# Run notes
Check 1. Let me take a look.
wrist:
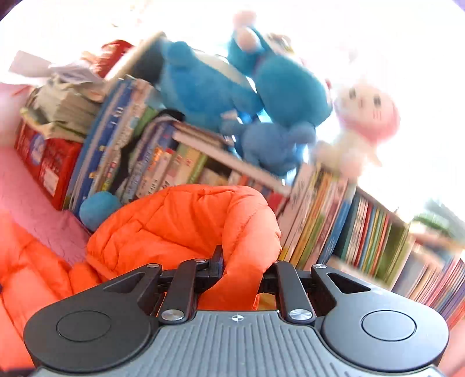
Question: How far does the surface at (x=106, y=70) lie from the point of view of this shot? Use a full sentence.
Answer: The camera is separated from the surface at (x=106, y=70) by 32.3 cm.

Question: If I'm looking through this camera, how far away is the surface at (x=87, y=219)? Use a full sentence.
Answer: The estimated depth of the surface at (x=87, y=219) from the camera is 28.7 cm.

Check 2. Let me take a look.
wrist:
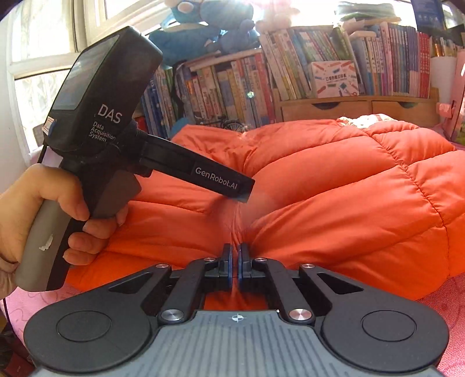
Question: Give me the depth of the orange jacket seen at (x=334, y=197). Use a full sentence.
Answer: The z-distance from the camera to the orange jacket seen at (x=334, y=197) is 11.7 cm.

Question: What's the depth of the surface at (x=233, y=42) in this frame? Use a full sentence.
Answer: Measured from the camera, the surface at (x=233, y=42) is 46.2 cm away.

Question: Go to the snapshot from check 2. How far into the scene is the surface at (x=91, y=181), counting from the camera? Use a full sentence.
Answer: In camera coordinates, the surface at (x=91, y=181) has a depth of 11.1 cm.

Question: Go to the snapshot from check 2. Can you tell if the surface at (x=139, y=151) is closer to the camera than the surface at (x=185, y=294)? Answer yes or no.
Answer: No

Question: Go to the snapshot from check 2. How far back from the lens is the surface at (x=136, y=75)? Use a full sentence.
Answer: The surface at (x=136, y=75) appears at a camera distance of 9.6 cm.

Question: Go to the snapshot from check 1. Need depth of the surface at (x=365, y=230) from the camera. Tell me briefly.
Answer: The depth of the surface at (x=365, y=230) is 30.5 cm.

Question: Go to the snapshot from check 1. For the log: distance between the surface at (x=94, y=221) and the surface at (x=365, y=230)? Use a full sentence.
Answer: From the surface at (x=94, y=221) to the surface at (x=365, y=230) it is 43.3 cm.

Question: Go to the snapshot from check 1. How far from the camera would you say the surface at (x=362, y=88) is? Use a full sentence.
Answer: The surface at (x=362, y=88) lies at roughly 31.2 cm from the camera.

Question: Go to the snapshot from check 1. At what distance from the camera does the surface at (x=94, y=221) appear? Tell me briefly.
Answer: The scene depth at the surface at (x=94, y=221) is 28.9 cm.

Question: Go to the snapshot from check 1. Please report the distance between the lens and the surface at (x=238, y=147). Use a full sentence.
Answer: Along the camera's viewing axis, the surface at (x=238, y=147) is 32.0 cm out.

